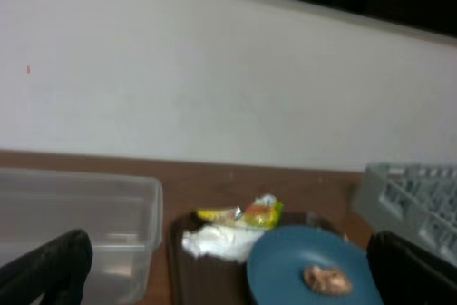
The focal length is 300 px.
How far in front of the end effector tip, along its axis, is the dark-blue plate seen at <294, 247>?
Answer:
25.9 centimetres.
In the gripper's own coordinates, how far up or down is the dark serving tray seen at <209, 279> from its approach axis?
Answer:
Down by 26.6 centimetres.
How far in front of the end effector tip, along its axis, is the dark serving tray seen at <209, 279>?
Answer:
20.2 centimetres.
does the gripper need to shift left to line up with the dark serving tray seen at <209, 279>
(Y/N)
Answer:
Y.
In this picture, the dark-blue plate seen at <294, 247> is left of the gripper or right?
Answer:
Right.
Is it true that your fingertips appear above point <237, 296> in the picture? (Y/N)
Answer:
Y.
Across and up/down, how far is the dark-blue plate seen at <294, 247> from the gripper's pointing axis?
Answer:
Right by 9.4 centimetres; down by 26.6 centimetres.
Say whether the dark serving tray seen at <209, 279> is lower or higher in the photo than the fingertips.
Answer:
Lower.
